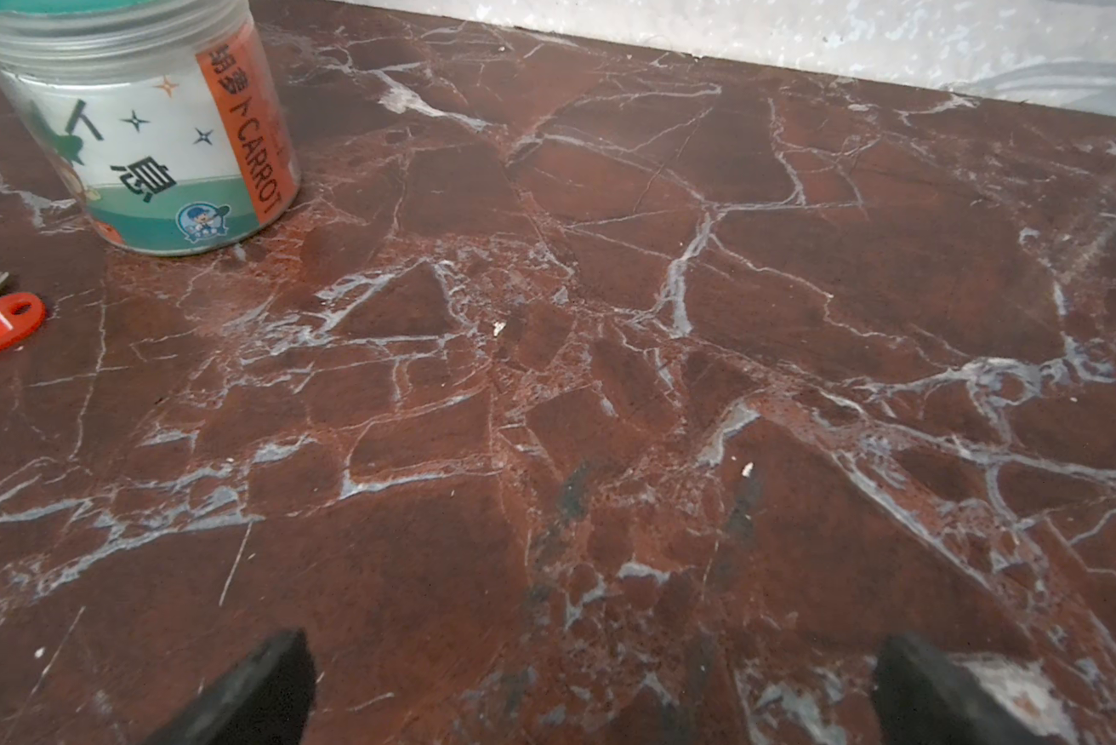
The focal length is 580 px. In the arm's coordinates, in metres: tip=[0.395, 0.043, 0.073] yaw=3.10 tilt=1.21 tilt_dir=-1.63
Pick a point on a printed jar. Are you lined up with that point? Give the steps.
Printed jar: at (105, 18)
Where the gripper would land, going straight down: (567, 738)
Offset right in the image ≈ -0.146 m
Offset up in the image ≈ 0.157 m
Image right, in the arm's axes = (cos(yaw), sin(yaw)) = (cos(3.10), sin(3.10)) = (-0.999, 0.042)
Image up, in the arm's axes = (-sin(yaw), cos(yaw)) = (-0.042, -0.999)
Move = offset right * image right + offset up * image up = -0.146 * (-0.999, 0.042) + 0.157 * (-0.042, -0.999) = (0.139, -0.163) m
Target = tip + move = (0.395, 0.043) + (0.139, -0.163) = (0.534, -0.120) m
Distance to move = sqrt(0.139^2 + (-0.163)^2) = 0.214 m
Lined up (within 0.02 m)? 0.214 >= 0.02, so no
